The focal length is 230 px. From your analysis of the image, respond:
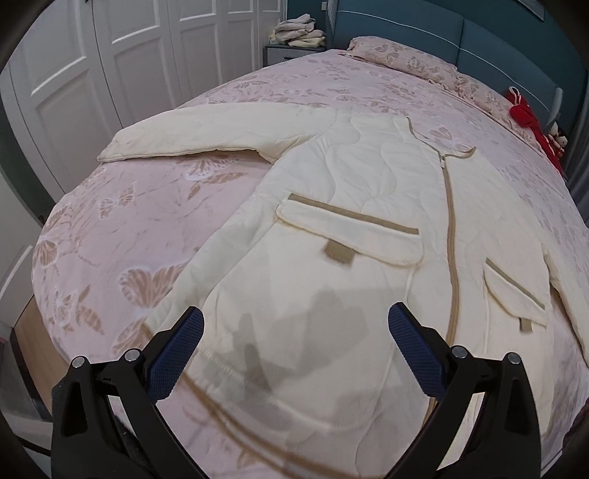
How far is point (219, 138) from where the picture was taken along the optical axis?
0.991 ft

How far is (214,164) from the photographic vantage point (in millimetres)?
310

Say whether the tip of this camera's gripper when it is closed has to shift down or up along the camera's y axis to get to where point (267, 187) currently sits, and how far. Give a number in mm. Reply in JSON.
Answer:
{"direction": "up", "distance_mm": 93}

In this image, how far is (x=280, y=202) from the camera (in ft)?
0.786

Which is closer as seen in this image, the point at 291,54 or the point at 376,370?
the point at 376,370

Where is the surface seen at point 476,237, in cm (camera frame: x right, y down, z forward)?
(24.5, -0.2, 23.3)

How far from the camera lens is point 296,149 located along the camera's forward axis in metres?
0.293

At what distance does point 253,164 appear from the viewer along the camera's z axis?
0.315 metres

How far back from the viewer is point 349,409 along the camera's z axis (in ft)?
0.415

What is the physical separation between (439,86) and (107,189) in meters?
1.435

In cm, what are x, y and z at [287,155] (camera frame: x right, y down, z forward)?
(-0.9, -11.0, 28.4)

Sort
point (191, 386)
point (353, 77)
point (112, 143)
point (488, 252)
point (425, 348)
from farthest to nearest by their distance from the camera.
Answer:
point (353, 77) > point (112, 143) > point (488, 252) > point (191, 386) > point (425, 348)

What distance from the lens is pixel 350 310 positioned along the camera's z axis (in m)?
0.172

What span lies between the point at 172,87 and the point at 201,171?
1.040m

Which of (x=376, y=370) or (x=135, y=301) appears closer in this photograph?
(x=376, y=370)

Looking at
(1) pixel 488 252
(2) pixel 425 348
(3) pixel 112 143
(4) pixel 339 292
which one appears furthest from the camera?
(3) pixel 112 143

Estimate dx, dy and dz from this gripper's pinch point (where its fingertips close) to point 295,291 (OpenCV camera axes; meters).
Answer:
(0.001, 0.007, 0.050)

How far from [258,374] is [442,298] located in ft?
0.596

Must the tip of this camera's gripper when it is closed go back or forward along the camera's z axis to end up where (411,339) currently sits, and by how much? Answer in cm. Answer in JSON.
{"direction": "back", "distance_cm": 4.8}

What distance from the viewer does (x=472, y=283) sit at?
194 millimetres

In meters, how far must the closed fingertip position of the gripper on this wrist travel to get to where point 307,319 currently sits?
0.045

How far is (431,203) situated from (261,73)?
0.683 m

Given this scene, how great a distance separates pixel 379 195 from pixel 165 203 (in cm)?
27.5

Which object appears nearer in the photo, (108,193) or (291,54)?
(108,193)

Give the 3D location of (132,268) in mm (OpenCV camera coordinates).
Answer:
(-179, 33, 203)

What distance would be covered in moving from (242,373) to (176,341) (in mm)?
83

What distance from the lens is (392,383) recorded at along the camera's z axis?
0.455 feet
